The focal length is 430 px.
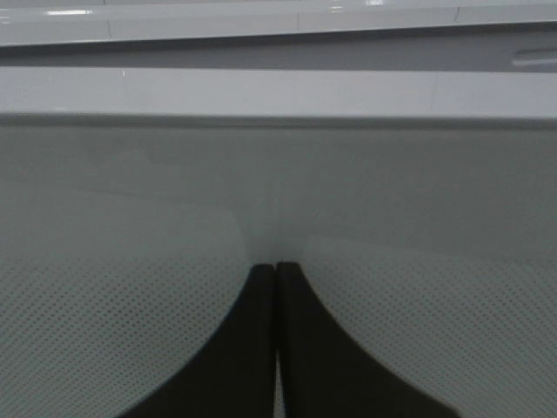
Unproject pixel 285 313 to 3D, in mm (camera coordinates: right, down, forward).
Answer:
(2, 26, 91)

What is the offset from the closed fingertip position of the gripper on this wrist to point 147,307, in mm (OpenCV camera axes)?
(-40, 5, 14)

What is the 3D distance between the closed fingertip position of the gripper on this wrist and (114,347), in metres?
0.060

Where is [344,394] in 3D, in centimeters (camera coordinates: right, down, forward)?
(1.0, 3.0, 6.2)

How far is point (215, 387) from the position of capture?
0.215ft

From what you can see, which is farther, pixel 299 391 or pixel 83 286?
pixel 83 286

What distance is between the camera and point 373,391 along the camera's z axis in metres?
0.063

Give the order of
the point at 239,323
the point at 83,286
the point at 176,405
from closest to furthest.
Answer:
the point at 176,405 < the point at 239,323 < the point at 83,286

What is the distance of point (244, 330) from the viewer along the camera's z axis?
84 mm

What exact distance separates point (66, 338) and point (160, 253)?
0.046 metres

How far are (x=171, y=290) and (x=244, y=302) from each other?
45 millimetres

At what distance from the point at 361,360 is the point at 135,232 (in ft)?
0.253

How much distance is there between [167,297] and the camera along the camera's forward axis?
0.436 feet

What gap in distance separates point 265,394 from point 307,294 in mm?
36

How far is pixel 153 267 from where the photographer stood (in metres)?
0.129

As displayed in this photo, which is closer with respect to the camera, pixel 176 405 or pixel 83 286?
pixel 176 405

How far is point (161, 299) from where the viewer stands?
133mm

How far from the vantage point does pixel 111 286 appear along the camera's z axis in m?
0.132

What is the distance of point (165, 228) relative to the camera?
0.124 meters

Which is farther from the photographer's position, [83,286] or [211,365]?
[83,286]

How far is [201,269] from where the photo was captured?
0.424ft

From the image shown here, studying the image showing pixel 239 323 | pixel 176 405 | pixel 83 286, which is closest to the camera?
pixel 176 405

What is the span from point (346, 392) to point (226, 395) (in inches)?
0.69

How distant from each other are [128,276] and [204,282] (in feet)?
0.076

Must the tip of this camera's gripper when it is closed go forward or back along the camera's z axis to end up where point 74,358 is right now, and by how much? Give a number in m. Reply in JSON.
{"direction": "forward", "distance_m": 0.022}

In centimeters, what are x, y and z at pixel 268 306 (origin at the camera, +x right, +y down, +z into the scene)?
(-0.2, 2.5, 9.4)
